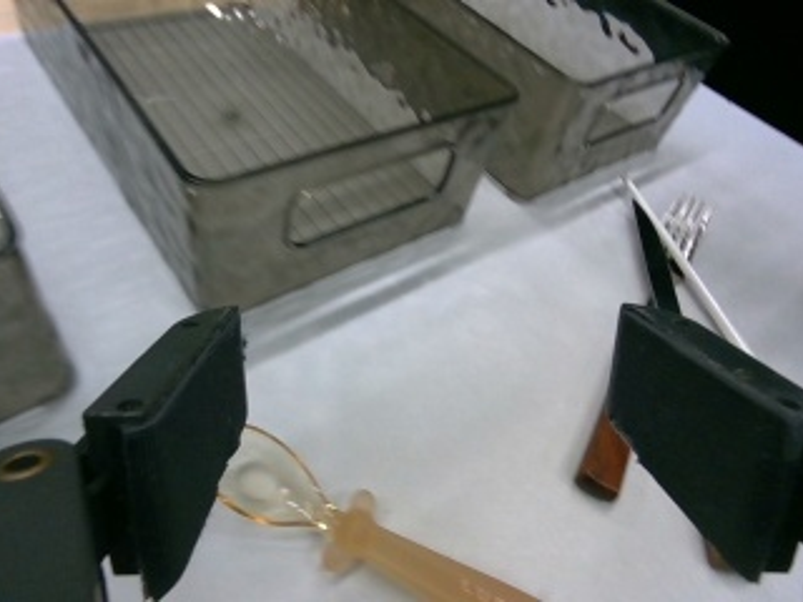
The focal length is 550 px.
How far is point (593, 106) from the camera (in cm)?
27.9
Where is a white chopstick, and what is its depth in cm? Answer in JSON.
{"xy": [708, 304], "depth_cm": 28.6}
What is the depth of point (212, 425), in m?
0.08
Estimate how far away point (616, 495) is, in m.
0.20
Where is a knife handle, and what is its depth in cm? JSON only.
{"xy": [606, 457], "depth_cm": 21.0}
